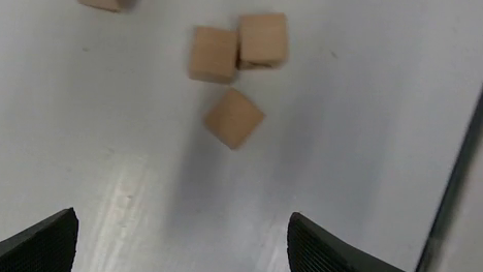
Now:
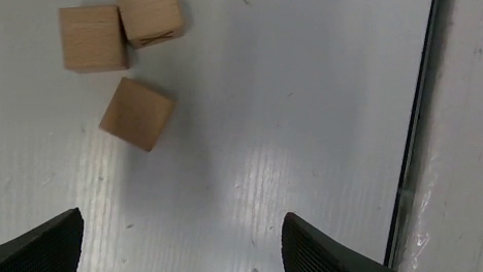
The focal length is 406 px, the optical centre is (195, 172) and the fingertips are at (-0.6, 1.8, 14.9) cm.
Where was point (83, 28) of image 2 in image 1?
[209, 43]
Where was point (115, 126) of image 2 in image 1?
[214, 122]
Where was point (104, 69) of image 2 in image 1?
[211, 80]
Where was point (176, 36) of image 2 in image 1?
[274, 68]
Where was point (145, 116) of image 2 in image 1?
[239, 121]
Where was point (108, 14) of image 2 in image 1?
[231, 38]
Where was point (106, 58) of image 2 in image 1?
[221, 69]
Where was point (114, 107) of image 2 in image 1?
[217, 106]
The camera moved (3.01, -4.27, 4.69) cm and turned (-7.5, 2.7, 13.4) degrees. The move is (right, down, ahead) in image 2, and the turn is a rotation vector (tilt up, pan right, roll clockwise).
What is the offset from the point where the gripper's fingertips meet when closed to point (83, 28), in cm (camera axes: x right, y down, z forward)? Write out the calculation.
Match in image 1: (209, 43)
Lens distortion: small
Without the rotation = (209, 43) rotated by (7.5, -2.7, -13.4) degrees = (152, -16)
Parallax in x = 152 - 83 = 69 px
Pixels from centre = 152 - 195 = -43 px
Depth = (focal length · move right - pixels from centre · move ahead) / parallax = (406 · 3.01 - (-43) · 4.69) / 69 = (1222.06 - (-201.67)) / 69 = 1423.73 / 69 = 20.6 cm
Right of the camera = (x - centre x) · depth / focal length = (83 - 195) · 20.6 / 406 = -5.7 cm
Down from the camera = (y - centre y) · depth / focal length = (28 - 172) · 20.6 / 406 = -7.3 cm
From the fingertips = (right, down, depth) - fingertips = (-5.7, -7.3, 20.6) - (-0.6, 1.8, 14.9) = (-5.1, -9.1, 5.7) cm
If I closed now, would that point be between the fingertips? no
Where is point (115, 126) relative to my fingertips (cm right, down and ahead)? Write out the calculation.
Match in image 1: (214, 122)
Lens distortion: small
Without the rotation = (214, 122) rotated by (7.5, -2.7, -13.4) degrees = (177, 66)
Parallax in x = 177 - 115 = 62 px
Pixels from centre = 177 - 195 = -18 px
Depth = (focal length · move right - pixels from centre · move ahead) / parallax = (406 · 3.01 - (-18) · 4.69) / 62 = (1222.06 - (-84.42)) / 62 = 1306.48 / 62 = 21.1 cm
Right of the camera = (x - centre x) · depth / focal length = (115 - 195) · 21.1 / 406 = -4.2 cm
Down from the camera = (y - centre y) · depth / focal length = (126 - 172) · 21.1 / 406 = -2.4 cm
From the fingertips = (right, down, depth) - fingertips = (-4.2, -2.4, 21.1) - (-0.6, 1.8, 14.9) = (-3.6, -4.2, 6.2) cm
If I closed now, would that point be between the fingertips? no
